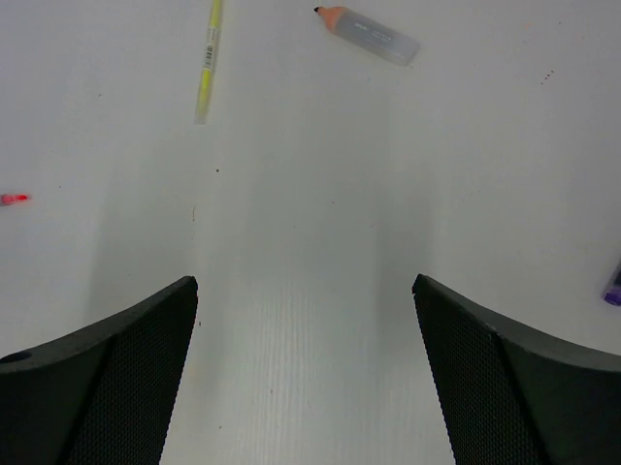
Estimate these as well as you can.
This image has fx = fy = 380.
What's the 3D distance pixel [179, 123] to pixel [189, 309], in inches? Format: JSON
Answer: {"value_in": 10.8}
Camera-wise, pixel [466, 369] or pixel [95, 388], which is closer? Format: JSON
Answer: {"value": "pixel [95, 388]"}
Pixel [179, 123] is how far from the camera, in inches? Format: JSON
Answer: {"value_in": 14.5}
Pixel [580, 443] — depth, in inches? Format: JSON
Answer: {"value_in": 2.4}
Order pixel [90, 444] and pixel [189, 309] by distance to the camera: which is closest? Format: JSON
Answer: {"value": "pixel [90, 444]"}
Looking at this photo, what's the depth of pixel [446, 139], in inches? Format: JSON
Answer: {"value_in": 11.9}
